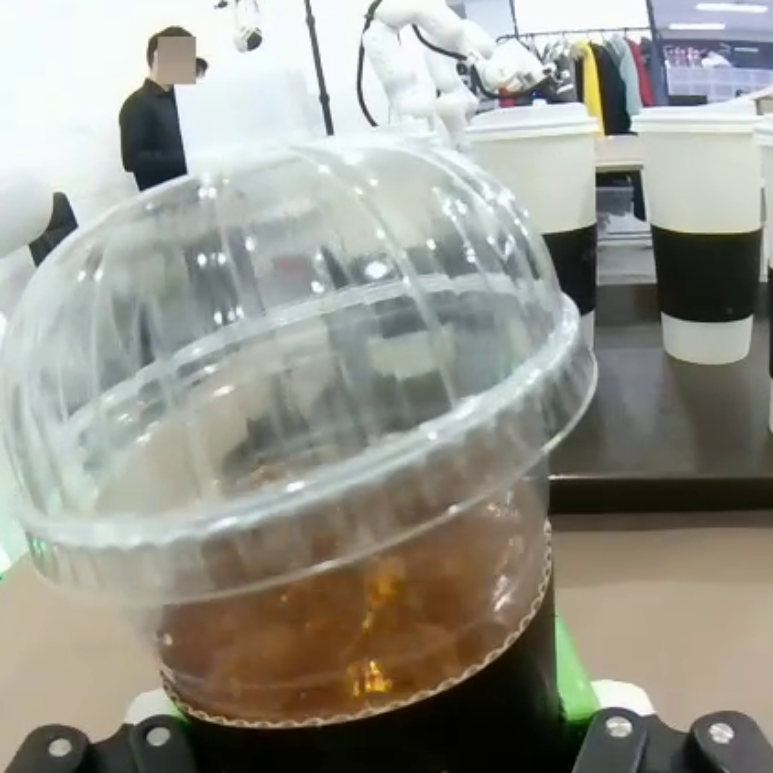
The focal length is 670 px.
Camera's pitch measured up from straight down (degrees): 67 deg
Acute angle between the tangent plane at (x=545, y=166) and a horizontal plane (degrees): 83 deg
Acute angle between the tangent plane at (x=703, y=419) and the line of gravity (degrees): 87 deg
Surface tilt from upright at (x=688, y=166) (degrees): 7 deg
